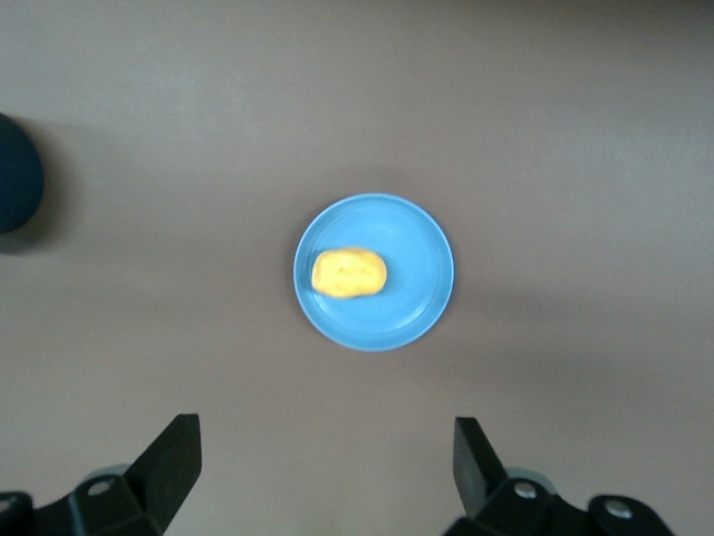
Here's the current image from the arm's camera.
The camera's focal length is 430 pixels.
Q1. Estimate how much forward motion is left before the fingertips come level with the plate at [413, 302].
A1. 39.7 cm

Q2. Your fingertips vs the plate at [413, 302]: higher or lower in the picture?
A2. Lower

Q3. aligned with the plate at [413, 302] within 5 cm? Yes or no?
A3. No

